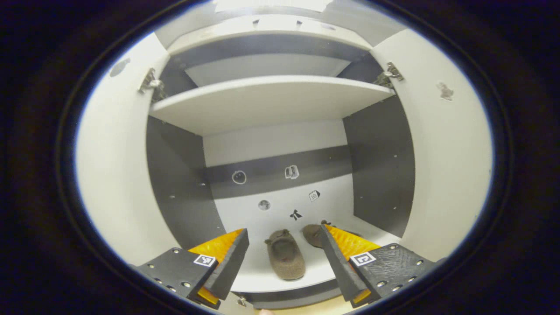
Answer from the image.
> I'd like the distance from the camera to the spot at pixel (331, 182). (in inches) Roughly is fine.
Depth: 18 in.
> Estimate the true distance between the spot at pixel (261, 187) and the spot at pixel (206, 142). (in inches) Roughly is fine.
Best guess: 9 in.
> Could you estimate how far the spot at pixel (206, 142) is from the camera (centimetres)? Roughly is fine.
Roughly 38 cm from the viewpoint.
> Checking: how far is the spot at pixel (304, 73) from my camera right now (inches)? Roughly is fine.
I'd estimate 16 in.
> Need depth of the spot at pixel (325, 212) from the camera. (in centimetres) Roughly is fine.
Looks like 45 cm.
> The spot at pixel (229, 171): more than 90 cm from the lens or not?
no
